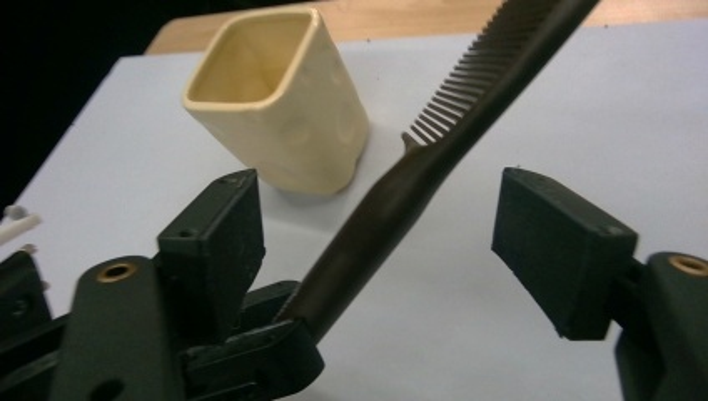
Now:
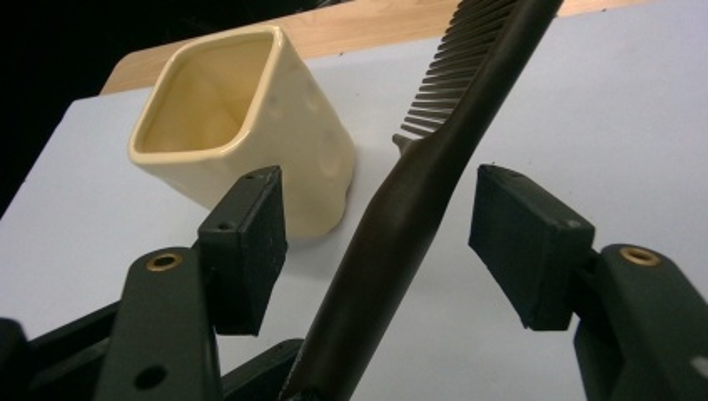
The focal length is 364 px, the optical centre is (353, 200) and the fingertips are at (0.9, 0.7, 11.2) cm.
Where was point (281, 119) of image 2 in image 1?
[309, 86]
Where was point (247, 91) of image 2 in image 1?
[283, 61]
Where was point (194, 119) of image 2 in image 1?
[237, 78]
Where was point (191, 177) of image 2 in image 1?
[230, 125]
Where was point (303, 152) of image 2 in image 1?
[324, 117]
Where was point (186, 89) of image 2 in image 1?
[233, 53]
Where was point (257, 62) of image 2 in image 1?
[295, 38]
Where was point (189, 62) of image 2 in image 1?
[238, 31]
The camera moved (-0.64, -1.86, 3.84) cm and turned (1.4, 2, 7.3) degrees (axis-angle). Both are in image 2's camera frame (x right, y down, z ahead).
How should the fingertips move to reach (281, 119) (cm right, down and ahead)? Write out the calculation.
Match in image 1: (309, 86)
Lens distortion: small
Corrected for the turn = (309, 86) rotated by (-1.4, -2, -7.3) degrees = (283, 102)
Parallax in y = 102 - 119 = -17 px
Pixels from centre = 102 - 200 = -98 px
Depth = (focal length * move down - pixels from centre * move ahead) / parallax = (364 * (-1.86) - (-98) * 3.84) / (-17) = (-677.04 - (-376.32)) / (-17) = -300.72 / (-17) = 17.7 cm
Right of the camera = (x - centre x) * depth / focal length = (281 - 353) * 17.7 / 364 = -3.5 cm
Down from the camera = (y - centre y) * depth / focal length = (119 - 200) * 17.7 / 364 = -3.9 cm
From the fingertips = (right, down, depth) - fingertips = (-3.5, -3.9, 17.7) - (0.9, 0.7, 11.2) = (-4.4, -4.6, 6.5) cm
Between the fingers? no
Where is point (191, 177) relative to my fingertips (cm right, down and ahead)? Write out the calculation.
Match in image 1: (230, 125)
Lens distortion: small
Corrected for the turn = (230, 125) rotated by (-1.4, -2, -7.3) degrees = (208, 150)
Parallax in y = 150 - 177 = -27 px
Pixels from centre = 150 - 200 = -50 px
Depth = (focal length * move down - pixels from centre * move ahead) / parallax = (364 * (-1.86) - (-50) * 3.84) / (-27) = (-677.04 - (-192)) / (-27) = -485.04 / (-27) = 18.0 cm
Right of the camera = (x - centre x) * depth / focal length = (191 - 353) * 18.0 / 364 = -8.0 cm
Down from the camera = (y - centre y) * depth / focal length = (177 - 200) * 18.0 / 364 = -1.1 cm
From the fingertips = (right, down, depth) - fingertips = (-8.0, -1.1, 18.0) - (0.9, 0.7, 11.2) = (-8.9, -1.8, 6.8) cm
Between the fingers? no
